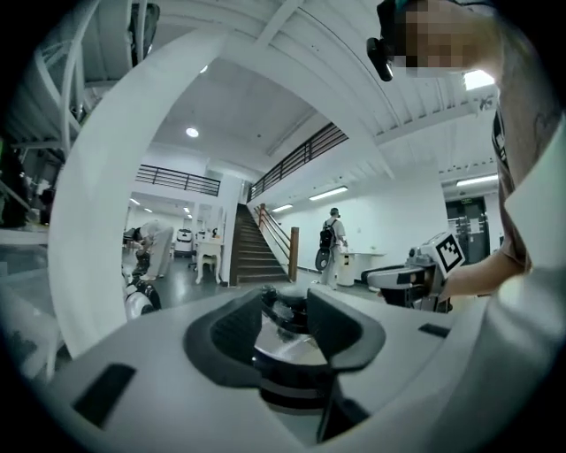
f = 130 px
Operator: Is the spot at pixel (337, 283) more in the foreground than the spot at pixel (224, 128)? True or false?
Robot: true
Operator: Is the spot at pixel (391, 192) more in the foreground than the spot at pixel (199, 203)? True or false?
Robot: true
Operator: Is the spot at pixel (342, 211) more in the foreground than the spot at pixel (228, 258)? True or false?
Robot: false
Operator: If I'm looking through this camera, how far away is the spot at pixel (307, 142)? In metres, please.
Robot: 3.34 m
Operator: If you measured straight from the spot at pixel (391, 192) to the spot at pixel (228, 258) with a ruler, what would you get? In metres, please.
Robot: 3.69 m
